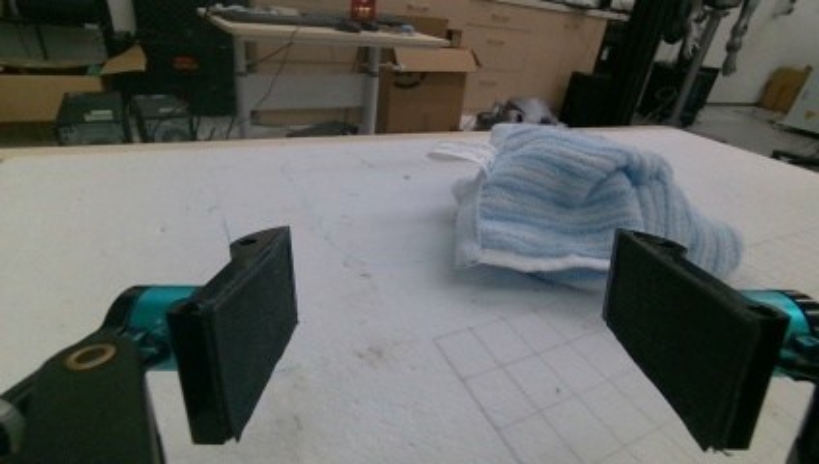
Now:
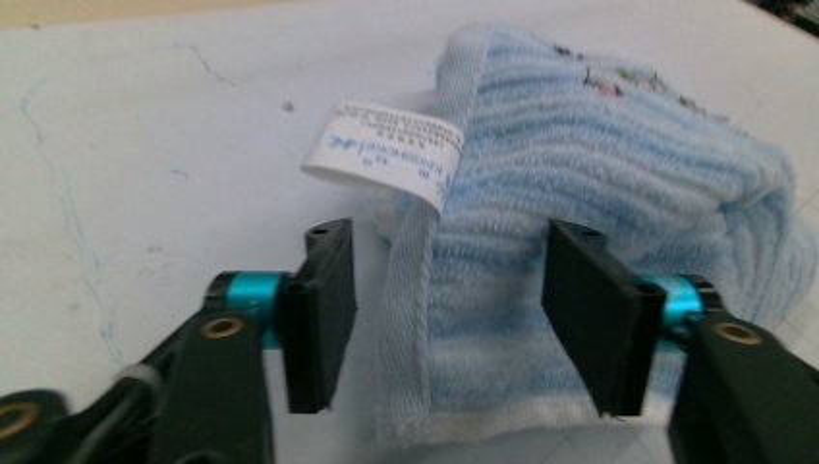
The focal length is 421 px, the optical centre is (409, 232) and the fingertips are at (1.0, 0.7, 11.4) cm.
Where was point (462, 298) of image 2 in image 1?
[496, 202]
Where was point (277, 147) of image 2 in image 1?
[401, 190]
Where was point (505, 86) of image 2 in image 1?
[517, 134]
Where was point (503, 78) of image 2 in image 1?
[516, 130]
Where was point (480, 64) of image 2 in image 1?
[507, 132]
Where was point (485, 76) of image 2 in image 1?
[509, 134]
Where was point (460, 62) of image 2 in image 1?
[499, 133]
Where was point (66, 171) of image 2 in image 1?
[302, 190]
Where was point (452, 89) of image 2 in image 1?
[493, 139]
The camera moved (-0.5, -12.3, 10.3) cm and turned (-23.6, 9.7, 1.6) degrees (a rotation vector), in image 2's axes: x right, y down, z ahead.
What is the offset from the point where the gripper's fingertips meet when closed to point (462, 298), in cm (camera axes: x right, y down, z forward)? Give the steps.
Same point in image 1: (496, 202)
Lens distortion: small
With the camera's turn undone = (496, 202) rotated by (23.6, -9.7, -1.6) degrees = (425, 12)
Parallax in y = 12 - 298 = -286 px
Pixels from centre = 12 - 232 = -220 px
Depth = (focal length × move down - pixels from centre × move ahead) / parallax = (421 × (-12.3) - (-220) × 10.3) / (-286) = (-5178.3 - (-2266)) / (-286) = -2912.3 / (-286) = 10.2 cm
Right of the camera = (x - centre x) × depth / focal length = (462 - 409) × 10.2 / 421 = 1.3 cm
Down from the camera = (y - centre y) × depth / focal length = (298 - 232) × 10.2 / 421 = 1.6 cm
From the fingertips = (right, down, depth) - fingertips = (1.3, 1.6, 10.2) - (1.0, 0.7, 11.4) = (0.3, 0.9, -1.2) cm
Between the fingers? yes
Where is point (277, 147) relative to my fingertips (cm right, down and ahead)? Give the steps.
Same point in image 1: (401, 190)
Lens distortion: small
With the camera's turn undone = (401, 190) rotated by (23.6, -9.7, -1.6) degrees = (317, -6)
Parallax in y = -6 - 147 = -153 px
Pixels from centre = -6 - 232 = -238 px
Depth = (focal length × move down - pixels from centre × move ahead) / parallax = (421 × (-12.3) - (-238) × 10.3) / (-153) = (-5178.3 - (-2451.4)) / (-153) = -2726.9 / (-153) = 17.8 cm
Right of the camera = (x - centre x) × depth / focal length = (277 - 409) × 17.8 / 421 = -5.6 cm
Down from the camera = (y - centre y) × depth / focal length = (147 - 232) × 17.8 / 421 = -3.6 cm
From the fingertips = (right, down, depth) - fingertips = (-5.6, -3.6, 17.8) - (1.0, 0.7, 11.4) = (-6.6, -4.3, 6.4) cm
Between the fingers? no
